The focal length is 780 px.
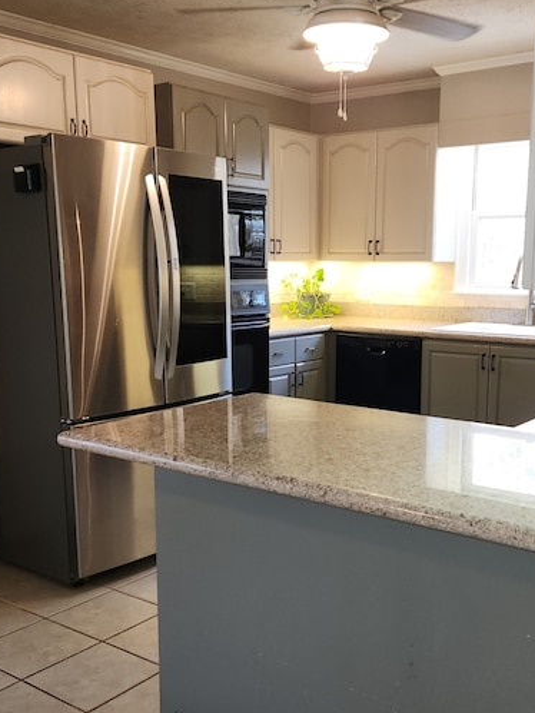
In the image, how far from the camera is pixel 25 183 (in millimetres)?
3145

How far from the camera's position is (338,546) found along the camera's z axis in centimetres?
176

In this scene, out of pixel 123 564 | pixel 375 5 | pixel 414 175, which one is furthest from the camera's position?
pixel 414 175

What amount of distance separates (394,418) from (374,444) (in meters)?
0.29

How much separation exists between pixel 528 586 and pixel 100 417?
7.04 feet

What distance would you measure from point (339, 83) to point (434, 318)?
5.52ft

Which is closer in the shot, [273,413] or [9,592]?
[273,413]

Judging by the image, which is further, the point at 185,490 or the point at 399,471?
the point at 185,490

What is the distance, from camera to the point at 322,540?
179 cm

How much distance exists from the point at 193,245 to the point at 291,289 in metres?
2.13

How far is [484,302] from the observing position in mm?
5158

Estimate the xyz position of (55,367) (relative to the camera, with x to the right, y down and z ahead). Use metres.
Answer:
(-0.84, 0.05, 3.20)

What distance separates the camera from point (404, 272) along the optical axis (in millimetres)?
5510

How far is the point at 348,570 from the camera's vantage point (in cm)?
175

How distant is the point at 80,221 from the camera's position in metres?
3.14

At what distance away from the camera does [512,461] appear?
1.69 metres

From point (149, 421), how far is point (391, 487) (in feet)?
2.66

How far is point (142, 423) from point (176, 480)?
0.58 feet

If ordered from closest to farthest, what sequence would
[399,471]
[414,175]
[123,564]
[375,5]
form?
1. [399,471]
2. [375,5]
3. [123,564]
4. [414,175]

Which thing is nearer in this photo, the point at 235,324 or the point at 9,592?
the point at 9,592

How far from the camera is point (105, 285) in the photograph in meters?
3.24

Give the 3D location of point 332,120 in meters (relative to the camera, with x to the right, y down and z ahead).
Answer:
(0.47, -1.66, 5.68)

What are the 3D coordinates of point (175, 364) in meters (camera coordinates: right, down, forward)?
(-0.40, 0.04, 3.50)
